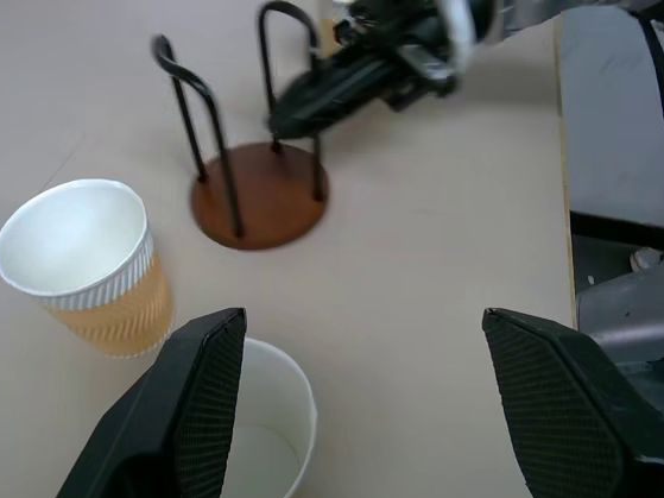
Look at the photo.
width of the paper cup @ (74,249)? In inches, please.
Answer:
Looks like 3.9 in.
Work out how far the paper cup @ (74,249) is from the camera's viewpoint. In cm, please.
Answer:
Estimated at 25.7 cm.
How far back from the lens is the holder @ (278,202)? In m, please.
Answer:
0.345 m from the camera.
